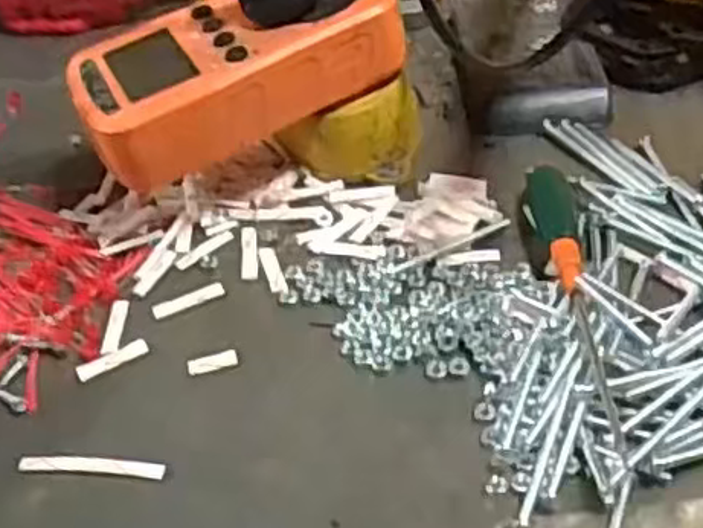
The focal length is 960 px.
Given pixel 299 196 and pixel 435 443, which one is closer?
pixel 435 443

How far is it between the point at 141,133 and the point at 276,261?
72 mm

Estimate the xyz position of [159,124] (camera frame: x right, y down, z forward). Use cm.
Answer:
(-7.0, -5.1, 35.3)

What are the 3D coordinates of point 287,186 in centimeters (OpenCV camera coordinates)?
(-2.7, -3.2, 40.8)

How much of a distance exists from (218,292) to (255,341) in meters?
0.031

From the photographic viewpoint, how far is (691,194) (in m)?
0.382

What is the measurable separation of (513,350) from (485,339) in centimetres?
1.1

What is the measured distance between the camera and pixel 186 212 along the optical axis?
40.1cm

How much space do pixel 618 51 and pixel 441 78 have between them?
0.084 metres

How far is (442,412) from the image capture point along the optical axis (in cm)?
32.4

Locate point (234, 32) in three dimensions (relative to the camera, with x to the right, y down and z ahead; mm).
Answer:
(-46, -90, 379)

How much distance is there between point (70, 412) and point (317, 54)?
0.160 m

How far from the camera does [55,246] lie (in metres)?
0.396

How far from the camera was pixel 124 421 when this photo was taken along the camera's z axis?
0.331 m

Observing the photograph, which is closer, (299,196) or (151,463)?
(151,463)

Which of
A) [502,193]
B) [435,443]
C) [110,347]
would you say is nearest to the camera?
[435,443]

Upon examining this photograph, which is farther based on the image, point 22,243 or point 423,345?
point 22,243

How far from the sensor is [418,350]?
33.9 cm

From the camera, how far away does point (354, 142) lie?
39.5 cm

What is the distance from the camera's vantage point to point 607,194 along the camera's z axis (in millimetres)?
382

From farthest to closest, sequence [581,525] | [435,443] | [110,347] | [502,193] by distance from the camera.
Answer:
[502,193] → [110,347] → [435,443] → [581,525]

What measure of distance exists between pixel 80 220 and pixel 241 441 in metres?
0.140

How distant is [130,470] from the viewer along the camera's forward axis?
1.035 ft
